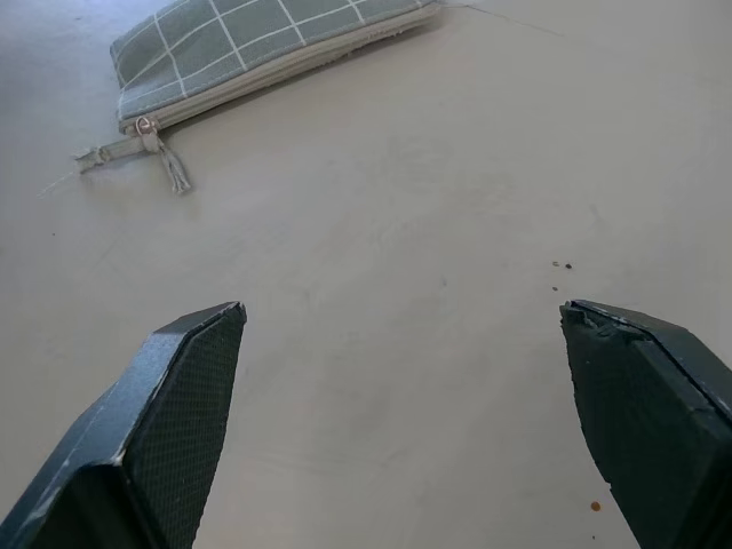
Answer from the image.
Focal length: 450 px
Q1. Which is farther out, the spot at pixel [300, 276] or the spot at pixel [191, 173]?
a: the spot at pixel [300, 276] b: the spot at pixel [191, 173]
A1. b

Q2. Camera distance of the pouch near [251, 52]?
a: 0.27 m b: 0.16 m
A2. a

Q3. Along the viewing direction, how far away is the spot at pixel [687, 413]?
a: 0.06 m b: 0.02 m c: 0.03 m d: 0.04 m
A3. a

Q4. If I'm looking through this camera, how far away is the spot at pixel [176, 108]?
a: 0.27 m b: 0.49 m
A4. a

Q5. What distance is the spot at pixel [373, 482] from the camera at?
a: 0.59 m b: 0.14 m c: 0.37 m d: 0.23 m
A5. b

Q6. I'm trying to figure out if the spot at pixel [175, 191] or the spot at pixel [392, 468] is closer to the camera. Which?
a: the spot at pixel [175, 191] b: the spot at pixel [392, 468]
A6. b

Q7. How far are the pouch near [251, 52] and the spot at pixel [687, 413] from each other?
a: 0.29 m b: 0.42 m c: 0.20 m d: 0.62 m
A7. a

